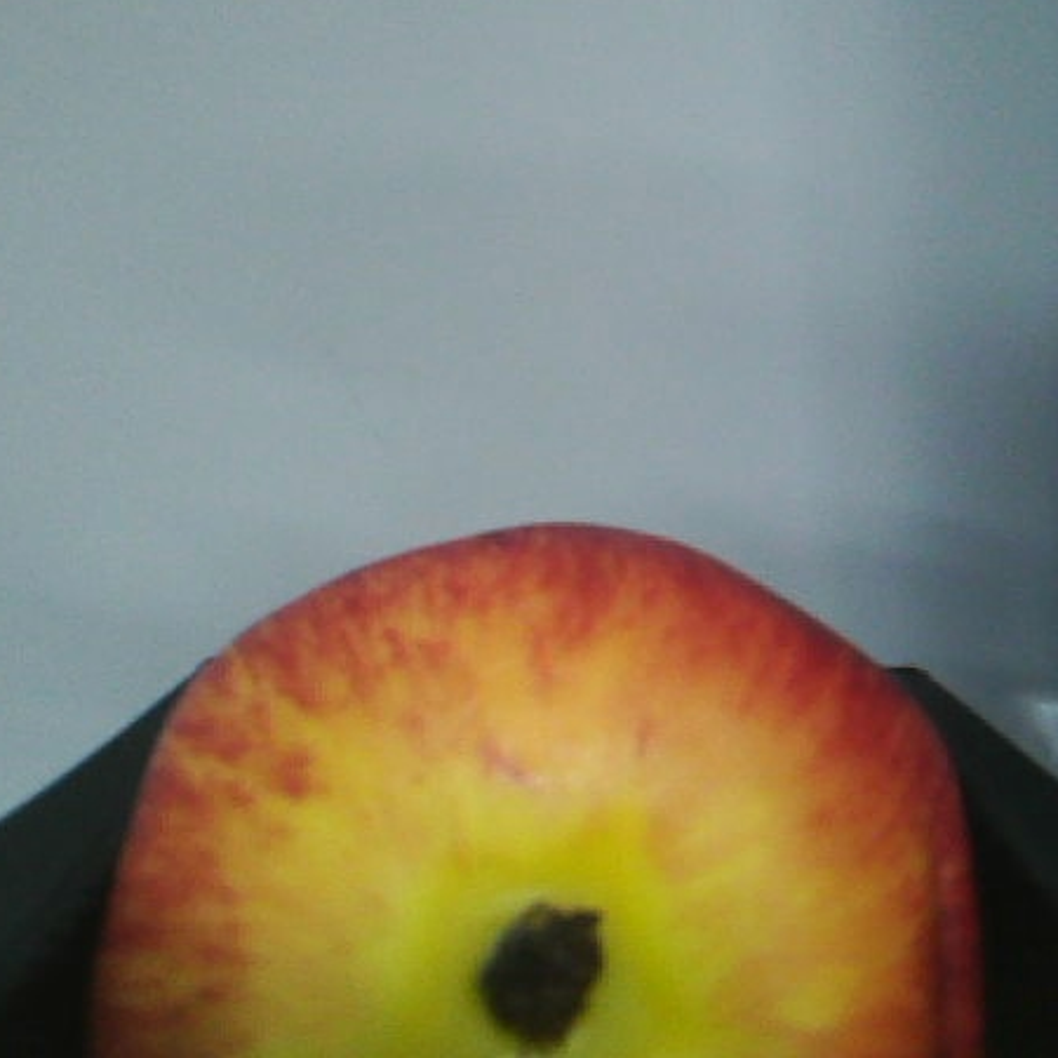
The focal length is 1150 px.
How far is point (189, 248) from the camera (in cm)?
17.6
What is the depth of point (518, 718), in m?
0.082
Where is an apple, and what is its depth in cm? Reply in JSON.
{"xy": [537, 788], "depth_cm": 7.6}
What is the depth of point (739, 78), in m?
0.158
